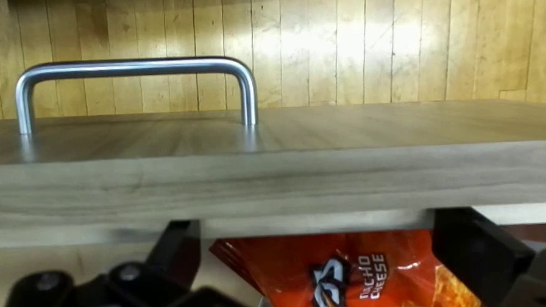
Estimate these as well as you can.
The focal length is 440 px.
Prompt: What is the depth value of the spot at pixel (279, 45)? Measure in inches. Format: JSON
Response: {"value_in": 36.3}

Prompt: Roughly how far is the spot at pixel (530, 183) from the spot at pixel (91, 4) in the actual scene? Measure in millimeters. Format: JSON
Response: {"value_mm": 893}

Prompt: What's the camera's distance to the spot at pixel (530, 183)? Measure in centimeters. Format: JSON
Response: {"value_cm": 14.7}

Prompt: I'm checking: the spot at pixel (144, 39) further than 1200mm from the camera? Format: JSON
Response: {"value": false}

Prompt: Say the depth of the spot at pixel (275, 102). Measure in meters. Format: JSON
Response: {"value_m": 0.942}

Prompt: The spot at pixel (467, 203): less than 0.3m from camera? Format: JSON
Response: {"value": true}

